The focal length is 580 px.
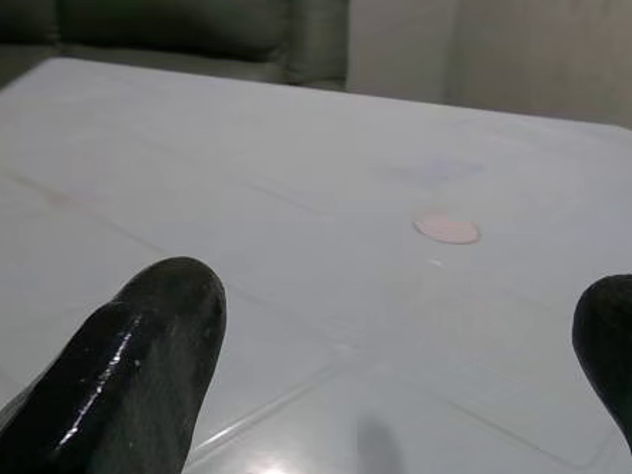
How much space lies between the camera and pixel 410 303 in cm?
31.3

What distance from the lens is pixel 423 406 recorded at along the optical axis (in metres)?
0.24

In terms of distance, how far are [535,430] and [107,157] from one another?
0.36 metres

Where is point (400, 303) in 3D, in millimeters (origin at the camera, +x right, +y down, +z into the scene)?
(47, 36, 312)

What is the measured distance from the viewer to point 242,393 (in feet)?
0.79

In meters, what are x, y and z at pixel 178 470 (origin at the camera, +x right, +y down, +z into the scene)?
(-0.020, 0.034, 0.086)

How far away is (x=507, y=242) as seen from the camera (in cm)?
39.3

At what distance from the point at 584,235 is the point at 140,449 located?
412mm

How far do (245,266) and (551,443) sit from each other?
18.2cm

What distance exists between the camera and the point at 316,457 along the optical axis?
0.703 ft

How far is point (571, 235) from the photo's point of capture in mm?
413

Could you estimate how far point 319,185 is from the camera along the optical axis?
44.8 cm

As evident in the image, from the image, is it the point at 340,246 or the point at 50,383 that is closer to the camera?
the point at 50,383

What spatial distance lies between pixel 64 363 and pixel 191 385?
24 millimetres

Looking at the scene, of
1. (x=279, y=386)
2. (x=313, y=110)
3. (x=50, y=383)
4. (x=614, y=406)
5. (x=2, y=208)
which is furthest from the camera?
(x=313, y=110)

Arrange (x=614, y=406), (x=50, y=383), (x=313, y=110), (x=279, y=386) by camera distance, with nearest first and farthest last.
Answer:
(x=50, y=383)
(x=614, y=406)
(x=279, y=386)
(x=313, y=110)

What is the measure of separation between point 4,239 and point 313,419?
20.9 centimetres

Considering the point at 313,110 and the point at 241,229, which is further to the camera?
the point at 313,110

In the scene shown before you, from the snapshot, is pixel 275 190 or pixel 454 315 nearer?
pixel 454 315

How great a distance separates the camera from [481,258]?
1.205ft

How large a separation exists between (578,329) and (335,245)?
26.8 cm

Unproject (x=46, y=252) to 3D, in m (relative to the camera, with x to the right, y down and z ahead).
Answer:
(-0.144, 0.008, 0.323)

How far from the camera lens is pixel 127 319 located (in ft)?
0.24
